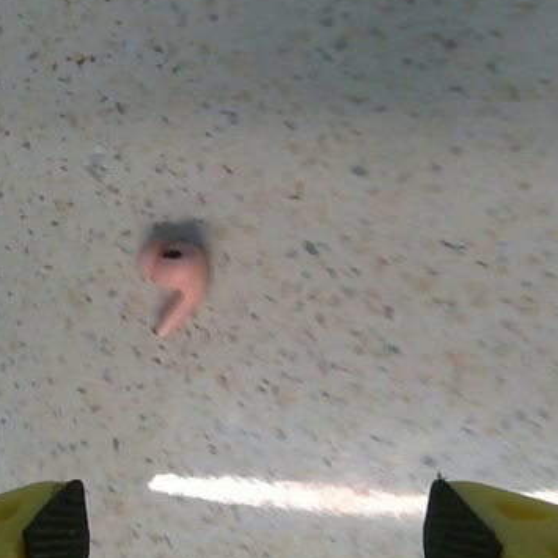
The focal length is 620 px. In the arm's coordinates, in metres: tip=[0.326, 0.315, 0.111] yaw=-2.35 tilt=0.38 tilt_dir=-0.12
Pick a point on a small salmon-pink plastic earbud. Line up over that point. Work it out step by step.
Small salmon-pink plastic earbud: pixel (175, 266)
Spot straight below the gripper: (331, 347)
Error right in the image ≈ -0.044 m
Error up in the image ≈ 0.026 m
Image right, in the arm's axes = (cos(yaw), sin(yaw)) = (cos(-2.35), sin(-2.35)) = (-0.703, -0.711)
Image up, in the arm's axes = (-sin(yaw), cos(yaw)) = (0.711, -0.703)
Move = error right · image right + error up · image up = -0.044 · (-0.703, -0.711) + 0.026 · (0.711, -0.703) = (0.049, 0.013) m
New position = tip + move = (0.326, 0.315) + (0.049, 0.013) = (0.375, 0.328) m
Length of the move = √(0.049² + 0.013²) = 0.051 m
Lined up before the move (within 0.02 m)? 0.051 ≥ 0.02, so no
